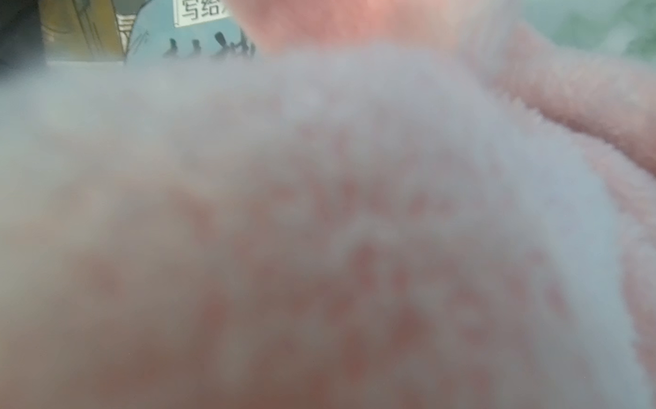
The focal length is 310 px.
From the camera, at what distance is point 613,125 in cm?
6.1

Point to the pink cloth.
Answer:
(357, 261)

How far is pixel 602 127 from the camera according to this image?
62 mm

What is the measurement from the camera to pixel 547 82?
0.065 m

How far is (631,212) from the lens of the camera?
0.187 ft

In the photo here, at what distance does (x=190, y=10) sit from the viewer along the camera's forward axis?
0.141 meters

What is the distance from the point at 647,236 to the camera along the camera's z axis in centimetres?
5.5
